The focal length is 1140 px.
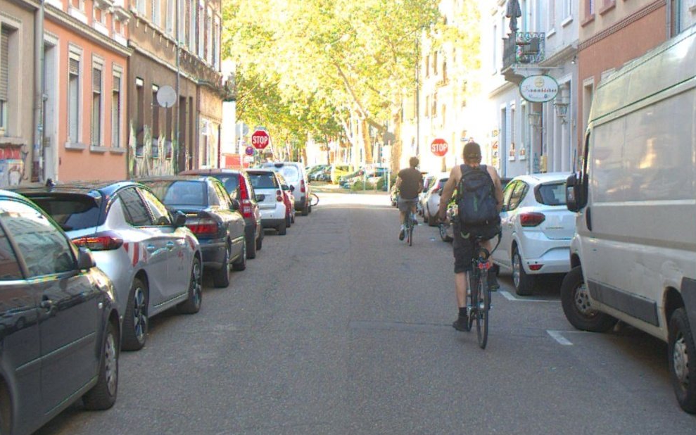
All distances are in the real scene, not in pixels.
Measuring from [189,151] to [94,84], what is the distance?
1499cm

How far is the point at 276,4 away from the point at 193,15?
107 ft

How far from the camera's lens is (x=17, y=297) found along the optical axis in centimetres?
565

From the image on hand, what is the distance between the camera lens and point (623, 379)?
350 inches

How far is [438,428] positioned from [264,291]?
794 cm

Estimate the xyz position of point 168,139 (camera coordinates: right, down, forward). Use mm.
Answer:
(-5866, -2430, 37348)

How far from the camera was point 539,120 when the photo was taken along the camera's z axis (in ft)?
114

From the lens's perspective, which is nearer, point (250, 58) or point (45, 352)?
point (45, 352)

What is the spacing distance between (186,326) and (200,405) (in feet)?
12.9

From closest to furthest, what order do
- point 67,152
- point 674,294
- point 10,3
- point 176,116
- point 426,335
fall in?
point 674,294 → point 426,335 → point 10,3 → point 67,152 → point 176,116

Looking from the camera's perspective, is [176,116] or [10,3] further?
[176,116]

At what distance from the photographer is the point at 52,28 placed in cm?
2223

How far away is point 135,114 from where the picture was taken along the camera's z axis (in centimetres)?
3083

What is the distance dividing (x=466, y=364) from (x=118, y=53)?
2097 cm

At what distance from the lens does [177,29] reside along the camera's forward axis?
124ft

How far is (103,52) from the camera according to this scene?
88.0 feet

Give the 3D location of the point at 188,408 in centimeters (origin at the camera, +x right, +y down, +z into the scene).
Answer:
(-104, 119, 752)

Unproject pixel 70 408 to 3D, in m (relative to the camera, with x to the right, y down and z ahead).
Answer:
(-1.58, 1.04, 6.59)

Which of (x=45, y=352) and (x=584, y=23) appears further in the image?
(x=584, y=23)

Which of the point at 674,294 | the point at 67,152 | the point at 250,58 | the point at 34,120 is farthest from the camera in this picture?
the point at 250,58

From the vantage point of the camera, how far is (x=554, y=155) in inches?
1357

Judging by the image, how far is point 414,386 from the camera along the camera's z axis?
823 centimetres

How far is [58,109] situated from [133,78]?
294 inches
